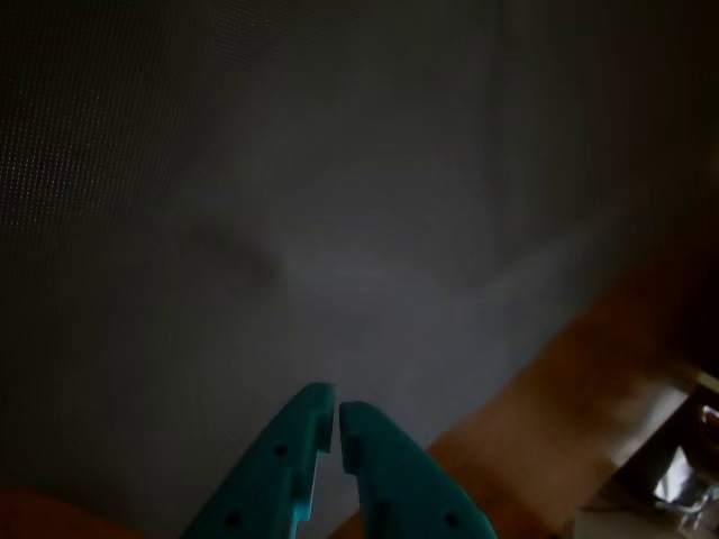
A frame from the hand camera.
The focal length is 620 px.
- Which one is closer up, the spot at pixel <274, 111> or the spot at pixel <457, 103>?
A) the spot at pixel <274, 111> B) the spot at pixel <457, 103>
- A)
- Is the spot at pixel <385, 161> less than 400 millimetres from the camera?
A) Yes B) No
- A)
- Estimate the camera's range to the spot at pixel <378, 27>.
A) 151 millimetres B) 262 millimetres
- A)
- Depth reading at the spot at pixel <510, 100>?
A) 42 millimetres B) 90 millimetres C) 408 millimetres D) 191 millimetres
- D)
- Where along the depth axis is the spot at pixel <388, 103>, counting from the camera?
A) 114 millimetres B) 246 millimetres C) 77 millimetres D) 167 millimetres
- D)
